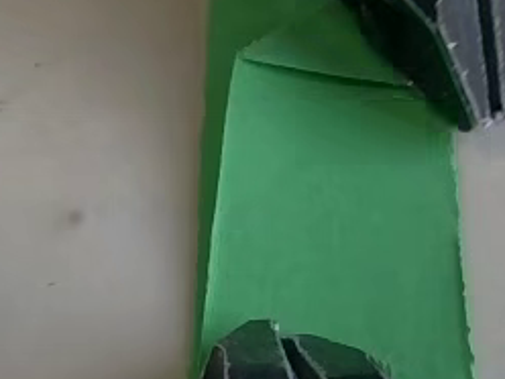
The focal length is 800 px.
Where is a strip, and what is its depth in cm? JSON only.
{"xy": [332, 194], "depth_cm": 11.4}
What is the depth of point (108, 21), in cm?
13.3
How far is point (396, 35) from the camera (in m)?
0.117
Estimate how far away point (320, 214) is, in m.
0.113
